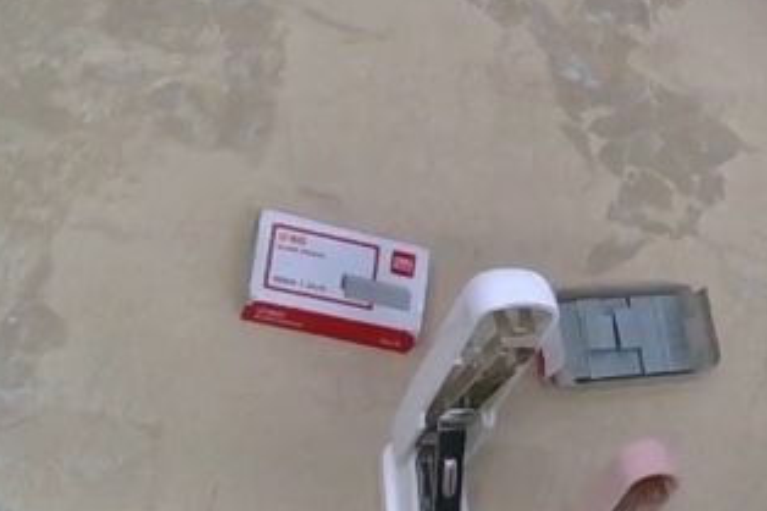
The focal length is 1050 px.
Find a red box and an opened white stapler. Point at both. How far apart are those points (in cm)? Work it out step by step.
Red box: pixel (335, 277), depth ≈ 40.3 cm
Opened white stapler: pixel (438, 499), depth ≈ 37.8 cm
Gap across the image ≈ 9.1 cm
Depth gap = 40.3 - 37.8 = 2.5 cm
Straight-line distance = √(gap across the image² + depth gap²) = √(9.1² + 2.5²) = 9.4 cm
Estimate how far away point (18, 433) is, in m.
0.364
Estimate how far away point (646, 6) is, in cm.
51.1
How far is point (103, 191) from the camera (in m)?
0.395
